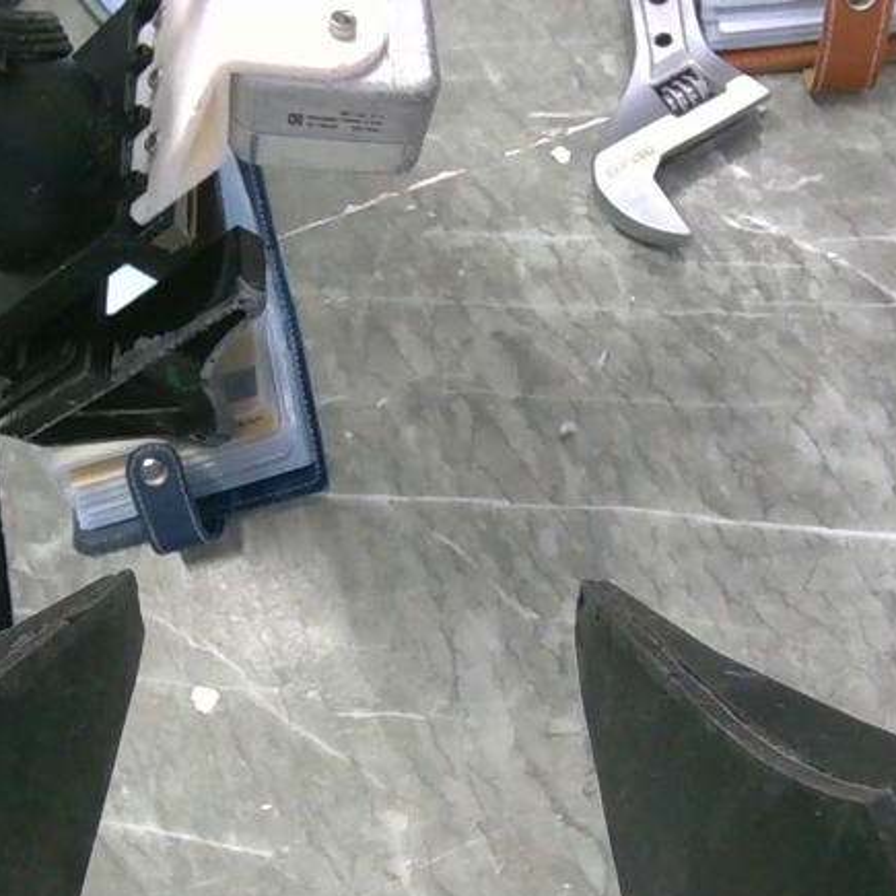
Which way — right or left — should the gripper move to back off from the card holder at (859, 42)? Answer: Left
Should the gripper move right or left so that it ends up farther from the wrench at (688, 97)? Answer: Left
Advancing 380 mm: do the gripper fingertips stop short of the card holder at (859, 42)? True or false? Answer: False
